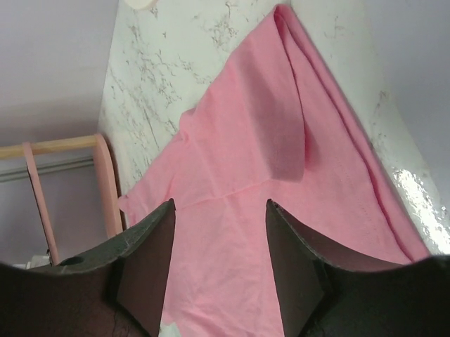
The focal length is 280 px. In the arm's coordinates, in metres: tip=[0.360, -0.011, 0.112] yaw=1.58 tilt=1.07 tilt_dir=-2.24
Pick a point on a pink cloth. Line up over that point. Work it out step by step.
Pink cloth: at (272, 131)
Spot straight below the gripper: (330, 174)
Gap right in the image ≈ -0.040 m
Gap up in the image ≈ 0.029 m
Image right, in the arm's axes = (cos(yaw), sin(yaw)) = (cos(1.58), sin(1.58)) = (-0.009, 1.000)
Image up, in the arm's axes = (-sin(yaw), cos(yaw)) = (-1.000, -0.009)
Move = gap right × image right + gap up × image up = -0.040 × (-0.009, 1.000) + 0.029 × (-1.000, -0.009) = (-0.029, -0.040) m
New position = tip + move = (0.360, -0.011) + (-0.029, -0.040) = (0.331, -0.051) m
Length of the move = √((-0.029)² + (-0.040)²) = 0.049 m
Already lined up (within 0.02 m)? 0.049 ≥ 0.02, so no
